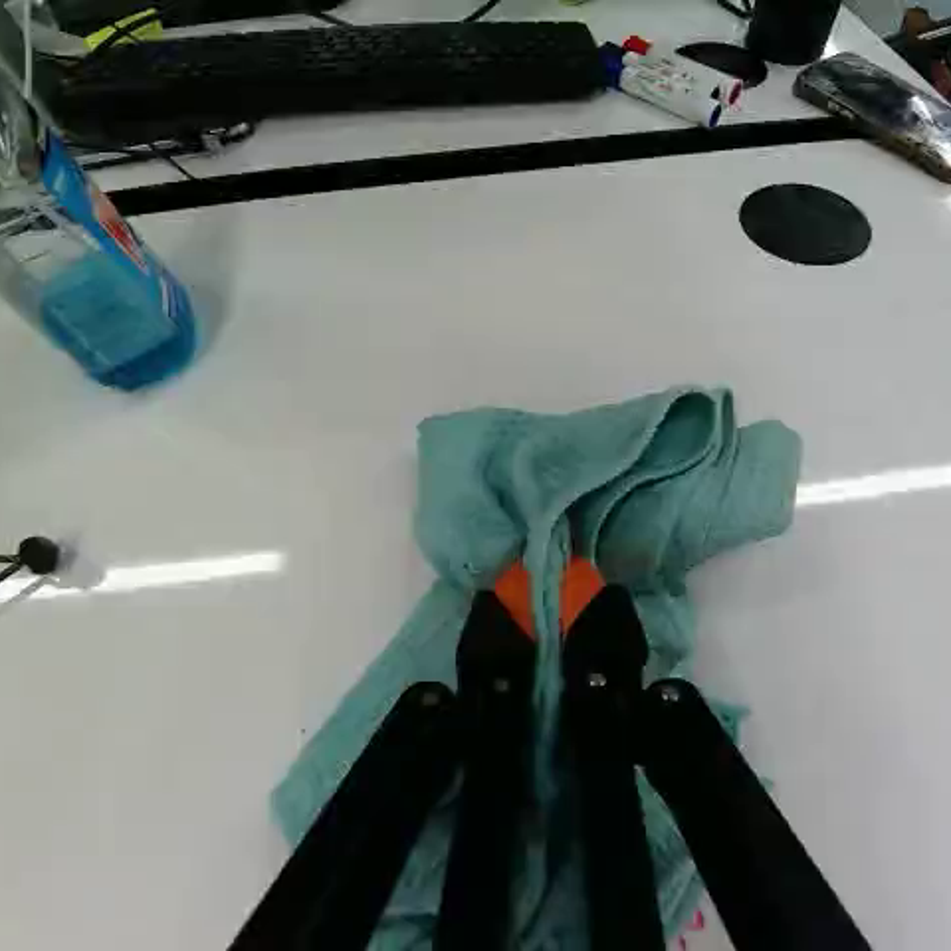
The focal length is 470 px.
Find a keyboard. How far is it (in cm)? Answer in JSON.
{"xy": [331, 68], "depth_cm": 37.2}
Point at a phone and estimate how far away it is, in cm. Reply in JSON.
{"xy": [902, 109], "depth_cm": 37.6}
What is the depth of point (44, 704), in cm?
19.5
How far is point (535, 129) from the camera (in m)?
0.385
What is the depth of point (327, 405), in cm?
26.5
